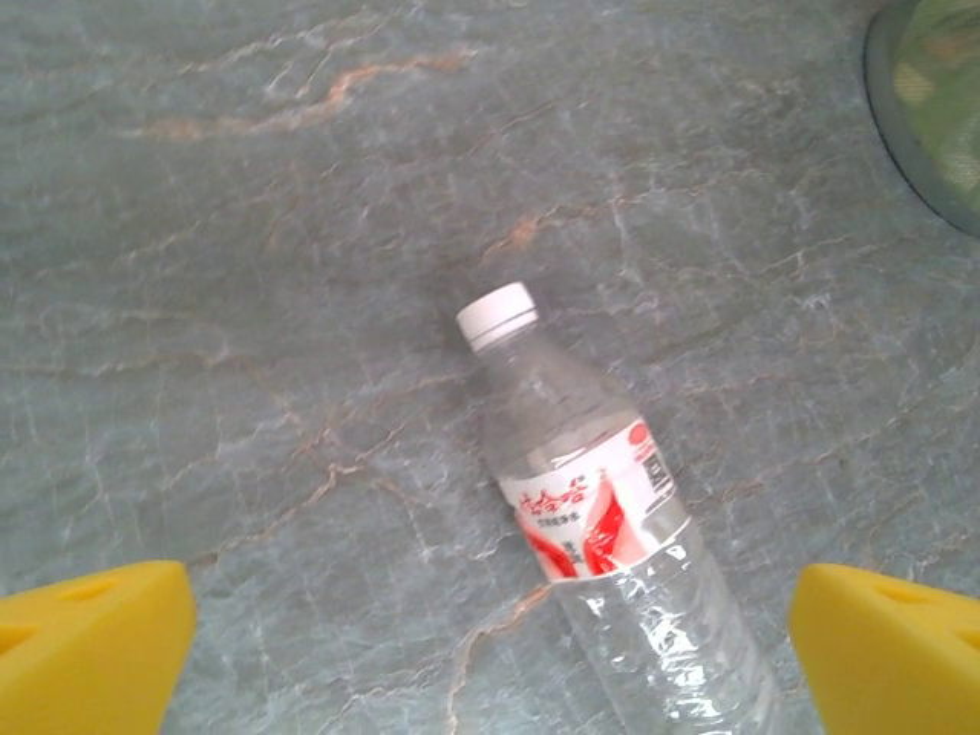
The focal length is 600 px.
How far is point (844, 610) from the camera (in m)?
0.081
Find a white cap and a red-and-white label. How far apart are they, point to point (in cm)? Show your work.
White cap: pixel (506, 310), depth ~ 24.6 cm
Red-and-white label: pixel (579, 512), depth ~ 22.7 cm
Gap in the image plane ~ 8.3 cm
Depth gap = 24.6 - 22.7 = 1.9 cm
Total distance = sqrt(gap in the image plane**2 + depth gap**2) = sqrt(8.3**2 + 1.9**2) = 8.5 cm
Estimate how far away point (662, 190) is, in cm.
35.2
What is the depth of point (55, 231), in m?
0.233
